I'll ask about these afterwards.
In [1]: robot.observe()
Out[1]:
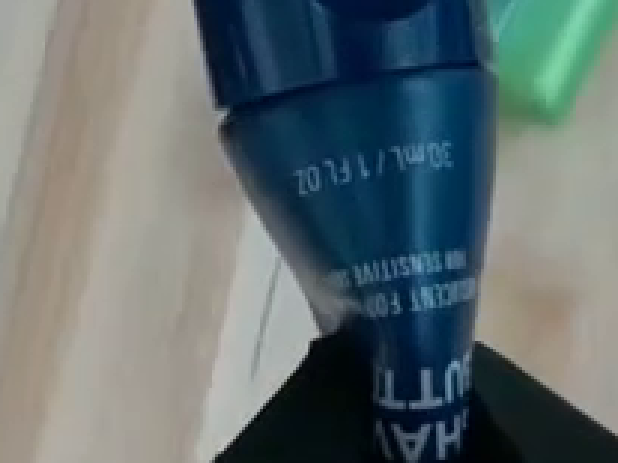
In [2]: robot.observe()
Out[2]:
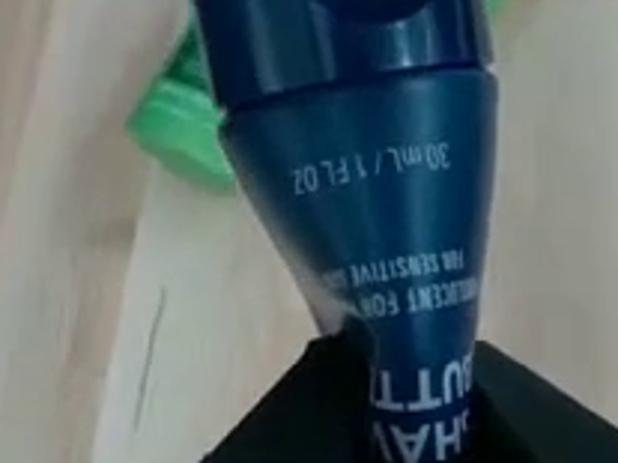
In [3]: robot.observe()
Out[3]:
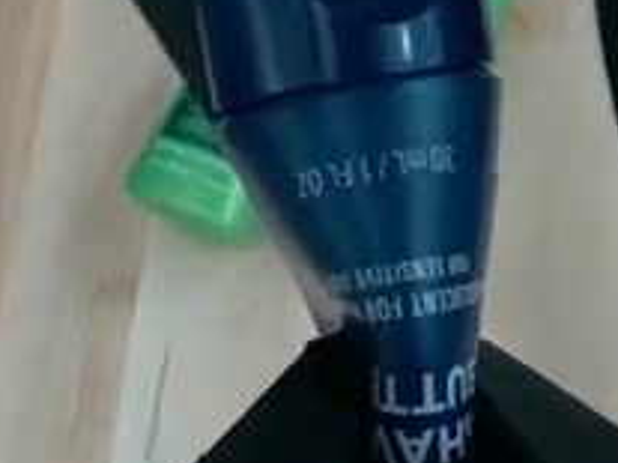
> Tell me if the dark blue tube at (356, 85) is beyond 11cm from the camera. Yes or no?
No
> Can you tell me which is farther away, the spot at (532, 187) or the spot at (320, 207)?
spot at (532, 187)
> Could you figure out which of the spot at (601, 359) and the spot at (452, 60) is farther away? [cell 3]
spot at (601, 359)
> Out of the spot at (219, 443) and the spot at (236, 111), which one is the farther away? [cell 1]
spot at (219, 443)
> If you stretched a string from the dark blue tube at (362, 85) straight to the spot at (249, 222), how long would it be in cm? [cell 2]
18.4
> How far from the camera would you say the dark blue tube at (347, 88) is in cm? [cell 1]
8.6
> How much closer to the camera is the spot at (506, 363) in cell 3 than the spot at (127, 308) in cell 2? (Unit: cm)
16.6
